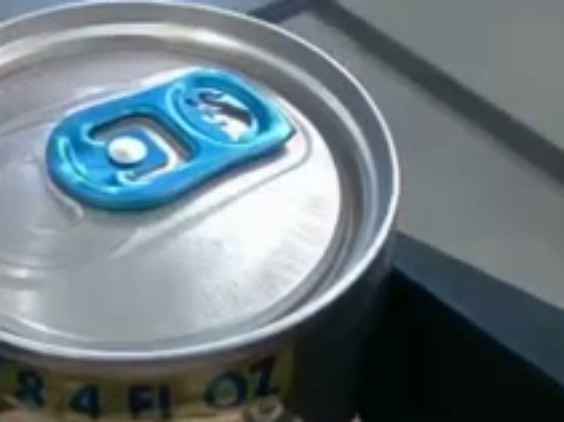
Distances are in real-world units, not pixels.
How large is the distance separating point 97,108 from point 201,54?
0.051 feet

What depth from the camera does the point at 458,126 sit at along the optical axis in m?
1.742

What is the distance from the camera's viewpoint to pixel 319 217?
85 millimetres

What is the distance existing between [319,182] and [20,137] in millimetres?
30

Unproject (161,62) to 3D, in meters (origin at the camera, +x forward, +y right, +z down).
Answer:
(0.097, -0.013, -0.017)

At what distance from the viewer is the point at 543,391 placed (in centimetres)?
7.5

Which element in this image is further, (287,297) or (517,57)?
(517,57)

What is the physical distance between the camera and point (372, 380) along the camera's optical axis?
0.100 meters

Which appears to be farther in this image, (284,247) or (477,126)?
(477,126)

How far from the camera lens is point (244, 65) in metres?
0.097

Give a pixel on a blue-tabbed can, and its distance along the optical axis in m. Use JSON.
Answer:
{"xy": [132, 217], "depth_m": 0.081}

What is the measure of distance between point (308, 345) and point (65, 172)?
0.089 ft

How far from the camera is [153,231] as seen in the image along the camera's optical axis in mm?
80

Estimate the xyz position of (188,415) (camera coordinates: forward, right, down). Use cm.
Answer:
(7.7, -0.8, 1.7)

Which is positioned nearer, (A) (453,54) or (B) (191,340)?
(B) (191,340)

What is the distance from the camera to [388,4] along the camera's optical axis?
6.560 feet

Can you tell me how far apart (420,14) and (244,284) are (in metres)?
1.973

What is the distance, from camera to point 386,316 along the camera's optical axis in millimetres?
96
